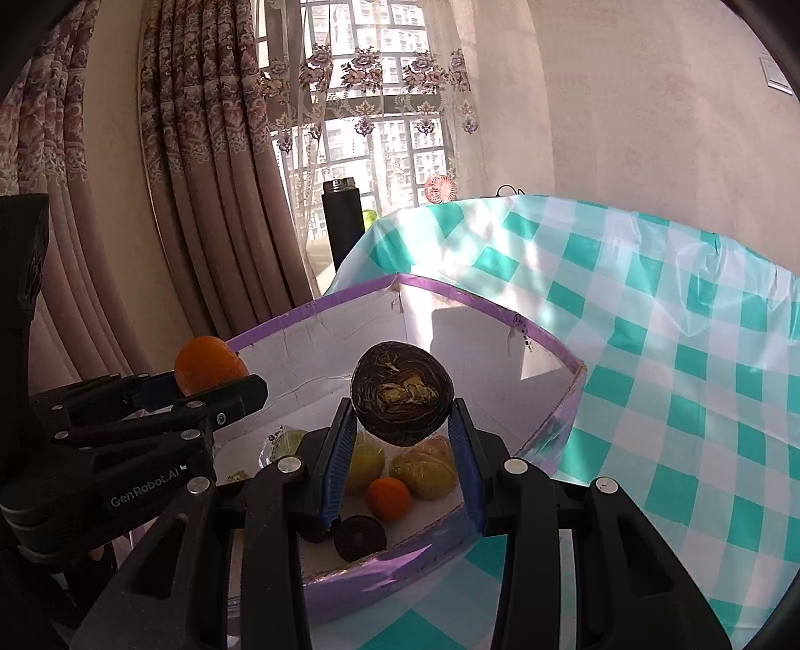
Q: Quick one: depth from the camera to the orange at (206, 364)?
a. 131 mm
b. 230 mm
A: a
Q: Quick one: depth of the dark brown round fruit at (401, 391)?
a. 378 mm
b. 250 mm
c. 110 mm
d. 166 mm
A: c
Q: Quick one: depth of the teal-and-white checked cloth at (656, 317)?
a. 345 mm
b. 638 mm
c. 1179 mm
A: a
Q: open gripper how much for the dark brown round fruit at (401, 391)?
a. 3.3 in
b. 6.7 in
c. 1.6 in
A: c
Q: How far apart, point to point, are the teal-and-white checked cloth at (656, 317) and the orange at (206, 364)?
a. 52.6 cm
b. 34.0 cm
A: a
